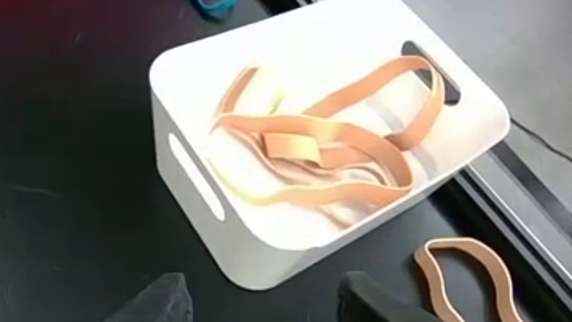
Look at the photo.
### Is the white basket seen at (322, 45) higher or lower than the gripper's aim point in the wrist camera, and by what distance? Tell me briefly.
Approximately 3.8 cm up.

### How far must I push the gripper forward so the fingertips line up with the white basket? Tell me briefly.
27.9 cm or so.

### what's the side-to-side gap from the fingers to the white basket
Tell me briefly.
Should be 5.8 cm right.

